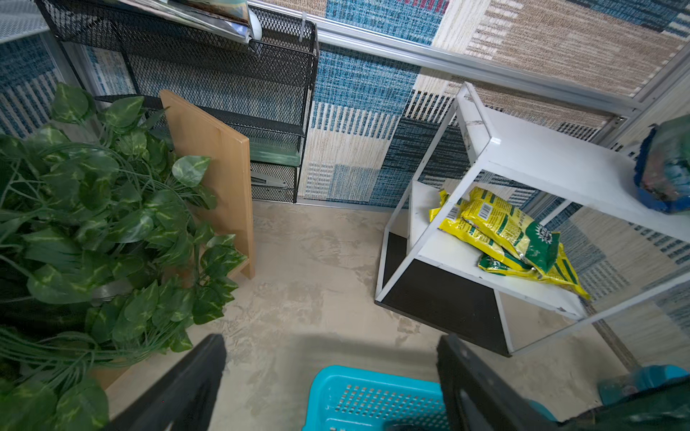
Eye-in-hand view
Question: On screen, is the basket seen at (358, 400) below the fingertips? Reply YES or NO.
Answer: YES.

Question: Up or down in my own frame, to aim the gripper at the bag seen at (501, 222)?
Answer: Down.

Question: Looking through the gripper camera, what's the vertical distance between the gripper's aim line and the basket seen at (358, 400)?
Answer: Down: 11.6 inches.

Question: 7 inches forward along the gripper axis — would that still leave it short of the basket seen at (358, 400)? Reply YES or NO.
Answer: NO.

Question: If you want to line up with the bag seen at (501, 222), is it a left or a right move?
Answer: Right.

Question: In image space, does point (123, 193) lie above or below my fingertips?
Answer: Above.

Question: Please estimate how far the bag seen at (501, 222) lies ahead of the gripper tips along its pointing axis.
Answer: Approximately 11.0 inches.

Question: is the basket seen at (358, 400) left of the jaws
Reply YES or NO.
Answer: NO.

